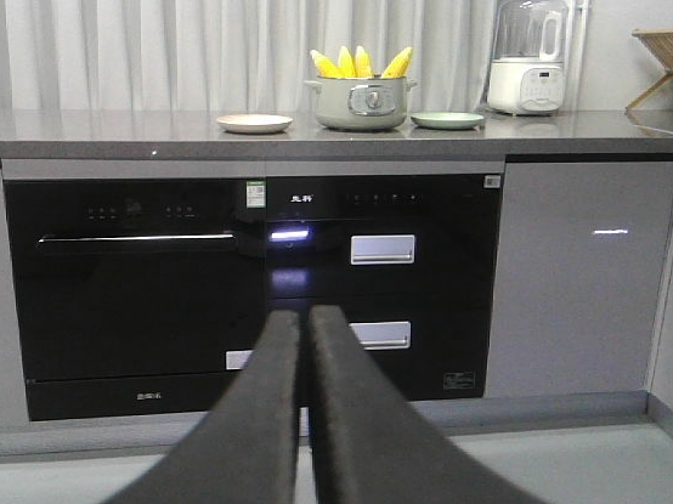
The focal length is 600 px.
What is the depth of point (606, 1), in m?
2.026
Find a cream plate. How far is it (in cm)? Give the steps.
Pixel: (253, 122)
Edge pixels: (218, 124), (289, 124)
Apparent size = 289 − 218 = 71 px
Actual size ≈ 17.6 cm
Distance from the camera = focal length × actual size / apparent size = 600 × 17.6 / 71 = 148.7 cm
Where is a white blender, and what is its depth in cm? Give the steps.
Pixel: (529, 57)
Edge pixels: (493, 55), (564, 58)
Apparent size = √((564 − 493)² + (58 − 55)²) = 71 px
Actual size ≈ 22.3 cm
Distance from the camera = focal length × actual size / apparent size = 600 × 22.3 / 71 = 188.5 cm
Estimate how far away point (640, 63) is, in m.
2.100
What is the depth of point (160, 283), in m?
1.440
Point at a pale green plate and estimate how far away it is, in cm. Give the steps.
Pixel: (448, 119)
Edge pixels: (412, 119), (483, 122)
Apparent size = √((483 − 412)² + (122 − 119)²) = 71 px
Actual size ≈ 18.4 cm
Distance from the camera = focal length × actual size / apparent size = 600 × 18.4 / 71 = 155.5 cm
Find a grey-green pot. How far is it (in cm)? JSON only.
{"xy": [361, 102], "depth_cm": 147.2}
